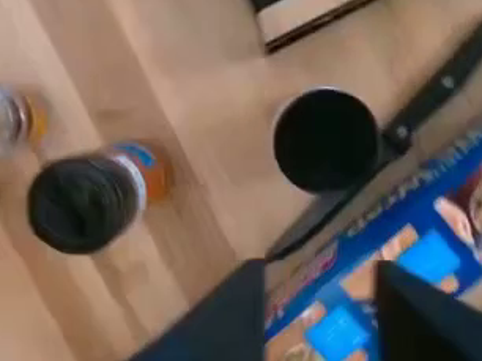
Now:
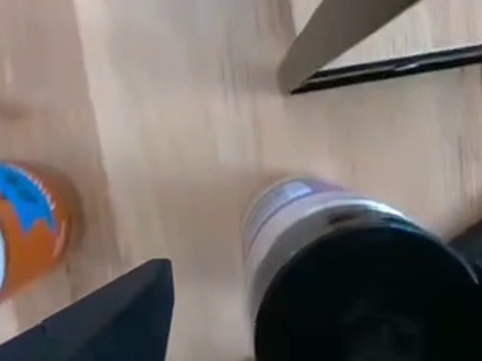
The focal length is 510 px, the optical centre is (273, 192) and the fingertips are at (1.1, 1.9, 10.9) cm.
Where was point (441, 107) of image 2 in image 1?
[367, 32]
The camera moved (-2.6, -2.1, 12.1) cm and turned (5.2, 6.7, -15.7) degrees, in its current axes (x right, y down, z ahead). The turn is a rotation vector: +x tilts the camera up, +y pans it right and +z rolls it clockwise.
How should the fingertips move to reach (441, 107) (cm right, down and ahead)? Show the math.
Same point in image 1: (367, 32)
Lens distortion: small
With the camera's turn undone = (367, 32) rotated by (-5.2, -6.7, 15.7) degrees = (338, 105)
Disparity in x = 338 − 441 = -103 px
Pixels from centre = 338 − 273 = 65 px
Depth = (focal length × move right − pixels from centre × move ahead) ÷ disparity = (510 × (-2.6) − 65 × 12.1) ÷ (-103) = (-1326 − 786.5) ÷ (-103) = -2112.5 ÷ (-103) = 20.5 cm
Right of the camera = (x − centre x) × depth ÷ focal length = (441 − 273) × 20.5 ÷ 510 = 6.8 cm
Down from the camera = (y − centre y) × depth ÷ focal length = (107 − 192) × 20.5 ÷ 510 = -3.4 cm
From the fingertips = (right, down, depth) − fingertips = (6.8, -3.4, 20.5) − (1.1, 1.9, 10.9) = (5.7, -5.3, 9.6) cm
Is that point where the fingertips would close? no
